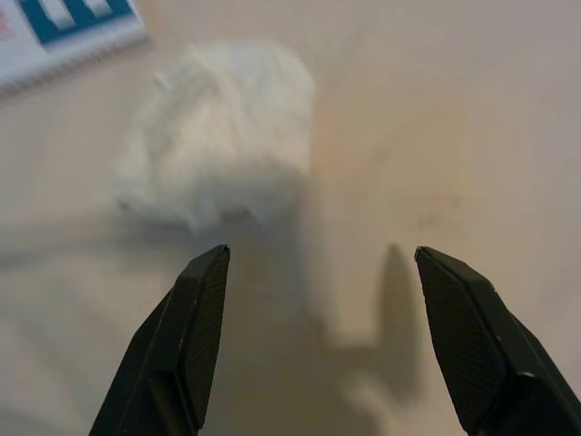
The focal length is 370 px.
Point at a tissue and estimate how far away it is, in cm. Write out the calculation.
Position in the image: (219, 136)
Edge pixels: (130, 130), (311, 143)
Size in pixels = √((311 − 130)² + (143 − 130)²) = 181 px
Real size ≈ 6.2 cm
Depth = focal length × real size ÷ size in pixels = 370 × 6.2 ÷ 181 = 12.7 cm
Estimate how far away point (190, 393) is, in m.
0.067
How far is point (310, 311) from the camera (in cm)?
11.9
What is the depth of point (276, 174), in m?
0.122
